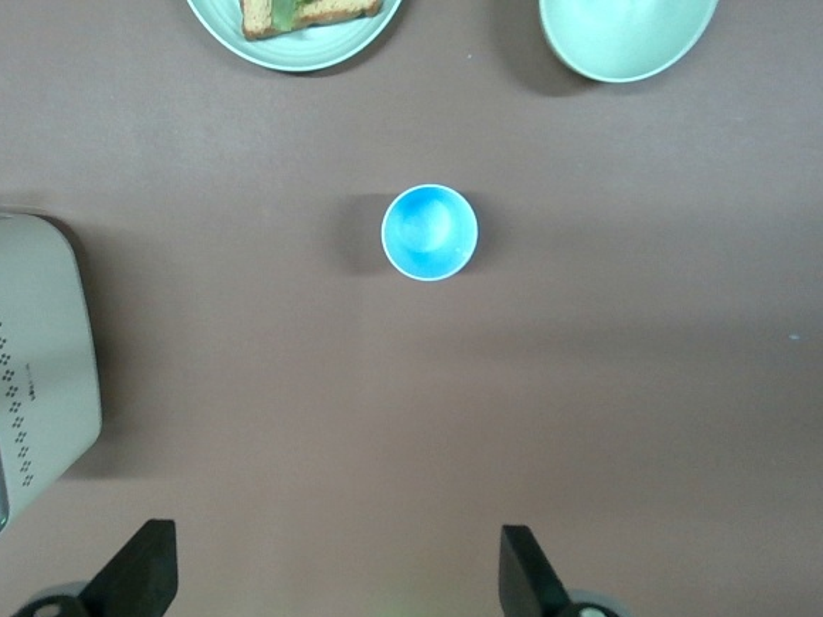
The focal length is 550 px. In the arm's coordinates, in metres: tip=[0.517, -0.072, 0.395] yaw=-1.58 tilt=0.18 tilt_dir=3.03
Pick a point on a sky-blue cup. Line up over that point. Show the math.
Sky-blue cup: pixel (430, 230)
Spot straight below the gripper: (370, 302)
Offset right in the picture: about 0.058 m
Offset up in the picture: about 0.071 m
Picture right, in the arm's axes = (cos(yaw), sin(yaw)) = (cos(-1.58), sin(-1.58)) = (-0.009, -1.000)
Picture up, in the arm's axes = (-sin(yaw), cos(yaw)) = (1.000, -0.009)
Move = offset right * picture right + offset up * picture up = 0.058 * (-0.009, -1.000) + 0.071 * (1.000, -0.009) = (0.070, -0.059) m
Target = tip + move = (0.517, -0.072) + (0.070, -0.059) = (0.587, -0.131) m
Distance to move = sqrt(0.070^2 + (-0.059)^2) = 0.092 m
Lined up to begin with (within 0.02 m)? 0.092 >= 0.02, so no
